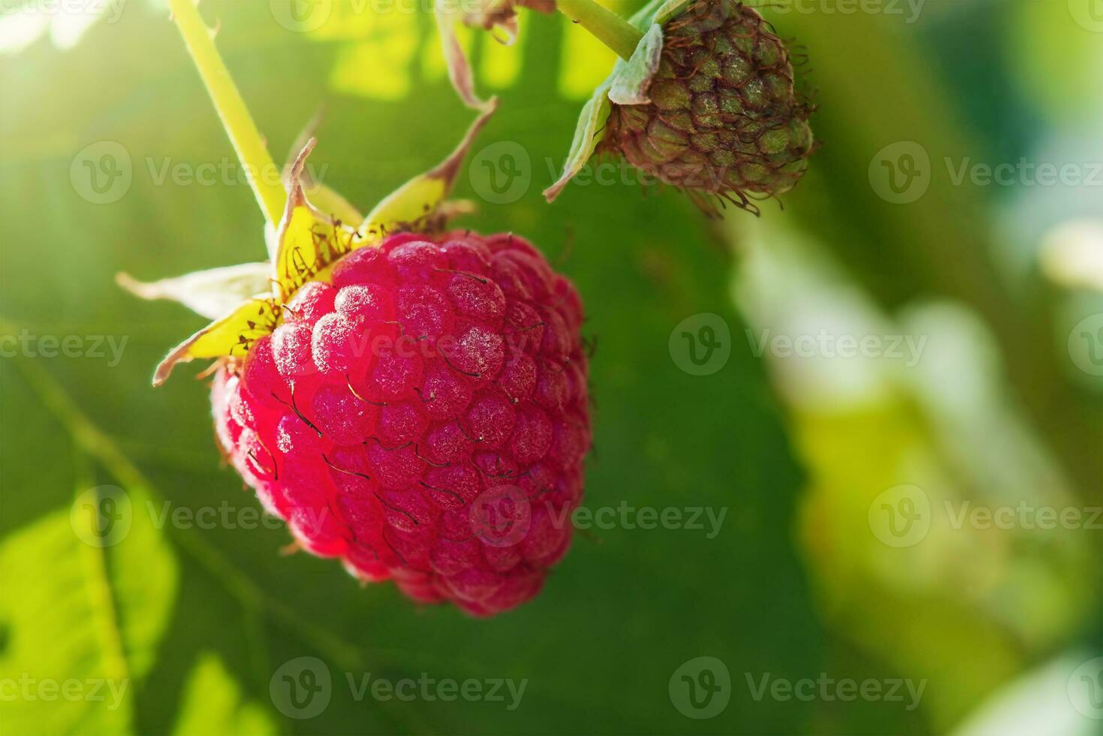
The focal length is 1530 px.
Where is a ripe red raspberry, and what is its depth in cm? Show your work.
Pixel: (420, 418)
Endpoints: (334, 269), (529, 597)
Span in pixels = √((529 − 334)² + (597 − 269)²) = 382 px
Physical span ≈ 2.1 cm
Distance from the camera = focal length × physical span ÷ span in pixels = 1530 × 2.1 ÷ 382 = 8.4 cm
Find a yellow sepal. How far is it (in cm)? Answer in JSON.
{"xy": [224, 336], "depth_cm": 8.4}
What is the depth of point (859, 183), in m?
0.121
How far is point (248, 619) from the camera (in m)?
0.112
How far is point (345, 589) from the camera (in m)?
0.114
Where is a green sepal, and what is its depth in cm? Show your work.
Pixel: (616, 91)
Endpoints: (548, 201), (674, 0)
Span in pixels = √((674 − 548)² + (201 − 0)²) = 237 px
Physical span ≈ 1.2 cm
Distance from the camera = focal length × physical span ÷ span in pixels = 1530 × 1.2 ÷ 237 = 7.7 cm
